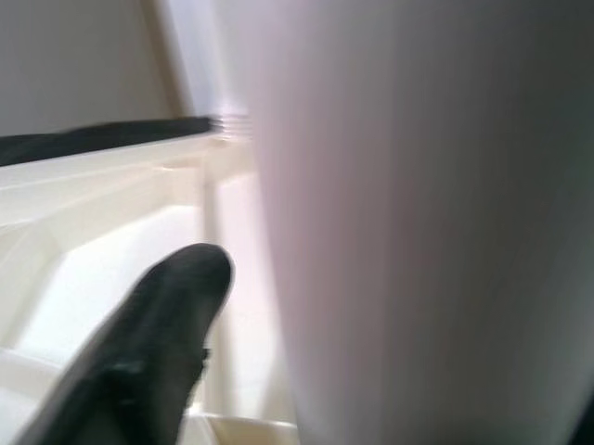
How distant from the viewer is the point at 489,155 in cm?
4.7

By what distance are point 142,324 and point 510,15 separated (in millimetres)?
66

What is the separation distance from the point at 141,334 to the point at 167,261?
0.030 m

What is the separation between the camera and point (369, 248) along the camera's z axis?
0.204ft

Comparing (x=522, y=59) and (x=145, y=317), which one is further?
(x=145, y=317)

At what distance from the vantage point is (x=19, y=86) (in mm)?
840

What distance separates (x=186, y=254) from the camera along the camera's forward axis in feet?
0.279

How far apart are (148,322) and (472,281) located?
53 mm

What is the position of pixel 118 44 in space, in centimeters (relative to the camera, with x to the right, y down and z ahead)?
(-38.4, -37.5, 81.3)

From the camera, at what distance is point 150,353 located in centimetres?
5.9

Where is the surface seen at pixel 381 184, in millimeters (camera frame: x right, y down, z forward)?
(15, -6, 64)

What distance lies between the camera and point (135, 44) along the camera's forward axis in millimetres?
813

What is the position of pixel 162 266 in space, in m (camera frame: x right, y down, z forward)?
(-0.031, 0.011, 0.088)

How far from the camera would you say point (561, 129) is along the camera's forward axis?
0.045 meters

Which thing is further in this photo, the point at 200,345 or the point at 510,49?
the point at 200,345

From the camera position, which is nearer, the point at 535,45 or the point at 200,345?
the point at 535,45

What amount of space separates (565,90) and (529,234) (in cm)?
1.9

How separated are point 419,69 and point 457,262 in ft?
0.094

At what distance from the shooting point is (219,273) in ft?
0.274

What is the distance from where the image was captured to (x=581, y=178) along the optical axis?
4.8cm

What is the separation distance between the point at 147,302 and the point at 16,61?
1008 mm
